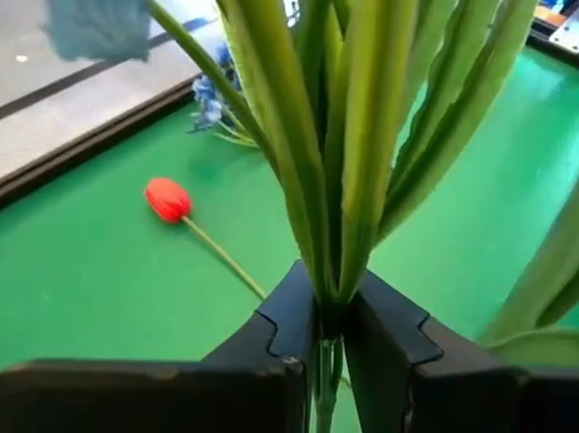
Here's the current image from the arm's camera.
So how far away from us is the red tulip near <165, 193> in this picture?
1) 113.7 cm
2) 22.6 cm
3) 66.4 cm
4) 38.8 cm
4
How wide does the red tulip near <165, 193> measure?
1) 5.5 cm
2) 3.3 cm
2
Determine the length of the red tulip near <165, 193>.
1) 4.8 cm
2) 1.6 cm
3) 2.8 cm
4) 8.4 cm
1
